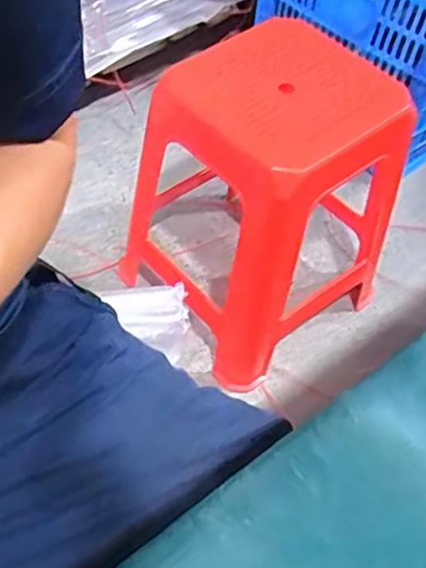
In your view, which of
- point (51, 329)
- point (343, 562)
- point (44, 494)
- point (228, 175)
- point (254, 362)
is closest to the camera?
point (343, 562)

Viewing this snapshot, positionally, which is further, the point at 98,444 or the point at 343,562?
the point at 98,444

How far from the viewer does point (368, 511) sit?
0.257 metres

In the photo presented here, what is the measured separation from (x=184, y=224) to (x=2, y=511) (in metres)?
0.975

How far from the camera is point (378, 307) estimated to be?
48.58 inches

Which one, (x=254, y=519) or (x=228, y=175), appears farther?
(x=228, y=175)

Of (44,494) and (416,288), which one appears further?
(416,288)

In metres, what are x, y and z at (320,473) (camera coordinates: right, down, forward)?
(0.044, 0.079, 0.263)

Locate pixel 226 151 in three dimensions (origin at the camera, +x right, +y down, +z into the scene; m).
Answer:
(0.016, -0.176, 0.862)

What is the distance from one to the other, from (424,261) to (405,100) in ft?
1.626

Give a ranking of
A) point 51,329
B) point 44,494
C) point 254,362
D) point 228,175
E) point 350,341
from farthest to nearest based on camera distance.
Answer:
1. point 350,341
2. point 254,362
3. point 228,175
4. point 51,329
5. point 44,494

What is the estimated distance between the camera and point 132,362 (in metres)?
0.454

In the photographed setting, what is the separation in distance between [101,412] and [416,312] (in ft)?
3.052

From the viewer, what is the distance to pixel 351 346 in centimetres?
116.8

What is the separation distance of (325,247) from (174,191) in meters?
0.345

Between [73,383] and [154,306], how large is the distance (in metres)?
0.229

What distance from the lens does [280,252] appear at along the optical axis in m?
0.887

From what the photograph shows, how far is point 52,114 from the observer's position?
1.130 ft

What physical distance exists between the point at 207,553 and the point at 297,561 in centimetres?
3.5

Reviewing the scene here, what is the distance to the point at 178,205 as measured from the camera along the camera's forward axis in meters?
1.354

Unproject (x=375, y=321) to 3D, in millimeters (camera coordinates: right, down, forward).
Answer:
(302, 72, 1217)

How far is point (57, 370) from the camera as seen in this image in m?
0.417

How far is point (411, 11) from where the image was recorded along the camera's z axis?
1163 millimetres
